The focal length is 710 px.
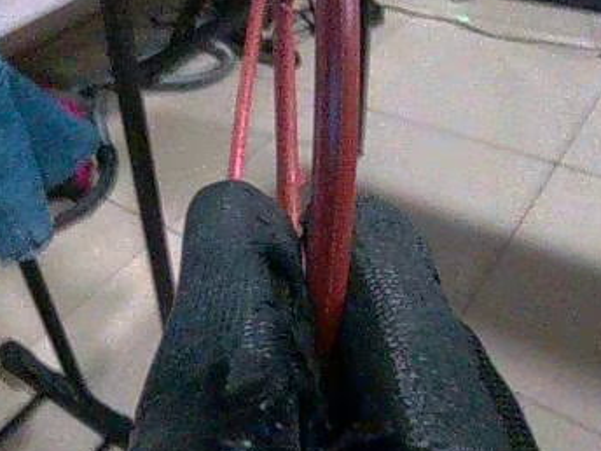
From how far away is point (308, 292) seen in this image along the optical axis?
0.235ft

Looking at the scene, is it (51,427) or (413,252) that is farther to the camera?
(51,427)

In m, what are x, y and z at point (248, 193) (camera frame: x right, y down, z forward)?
(-0.006, -0.004, 0.081)

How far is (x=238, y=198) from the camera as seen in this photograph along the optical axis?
0.259 ft

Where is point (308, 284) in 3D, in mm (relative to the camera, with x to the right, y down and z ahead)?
(1, 6, 72)

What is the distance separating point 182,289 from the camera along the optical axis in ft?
0.229

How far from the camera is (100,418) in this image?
958 mm

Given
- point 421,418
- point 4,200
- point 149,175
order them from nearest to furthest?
point 421,418 < point 4,200 < point 149,175

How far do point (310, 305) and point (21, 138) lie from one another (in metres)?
0.470

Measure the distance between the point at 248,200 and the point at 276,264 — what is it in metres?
0.012

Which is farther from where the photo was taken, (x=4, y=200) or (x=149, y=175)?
(x=149, y=175)

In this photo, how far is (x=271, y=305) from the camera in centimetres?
6.5

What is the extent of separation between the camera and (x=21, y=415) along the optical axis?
981 mm

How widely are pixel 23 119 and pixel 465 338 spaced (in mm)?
498

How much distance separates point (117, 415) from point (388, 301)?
0.968 m

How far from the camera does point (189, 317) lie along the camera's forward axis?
65 millimetres

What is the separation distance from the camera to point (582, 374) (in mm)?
1022

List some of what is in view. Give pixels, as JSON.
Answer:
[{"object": "thin red-brown hanger", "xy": [336, 44]}]
